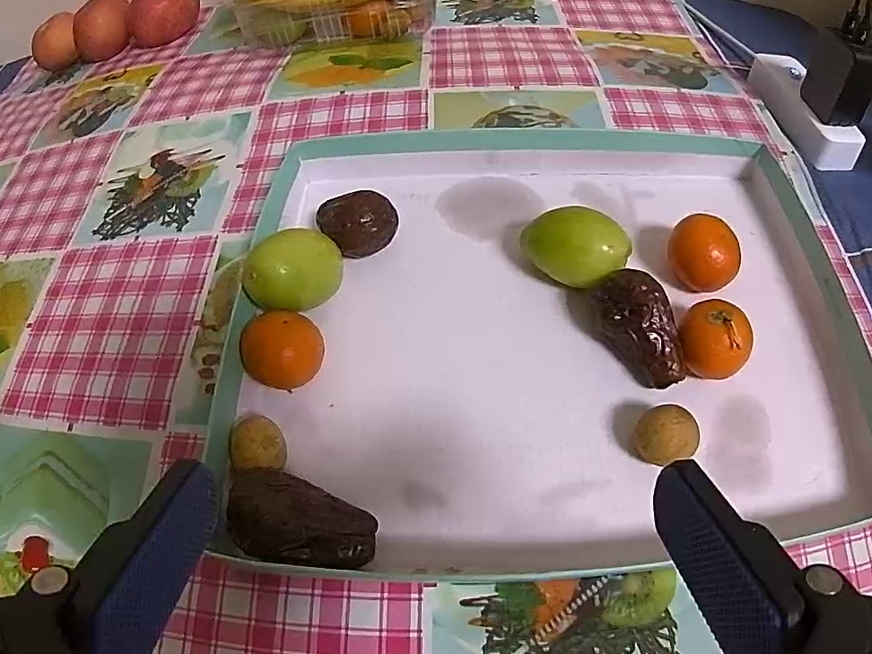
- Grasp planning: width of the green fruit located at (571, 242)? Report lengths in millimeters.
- 43 millimeters.
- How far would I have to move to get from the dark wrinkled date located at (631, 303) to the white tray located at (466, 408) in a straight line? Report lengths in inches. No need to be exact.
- 3 inches.
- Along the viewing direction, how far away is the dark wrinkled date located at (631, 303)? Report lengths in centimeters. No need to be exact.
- 23 centimeters.
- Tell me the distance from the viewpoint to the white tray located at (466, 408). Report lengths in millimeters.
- 235 millimeters.
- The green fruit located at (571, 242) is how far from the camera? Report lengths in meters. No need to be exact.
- 0.25 meters.
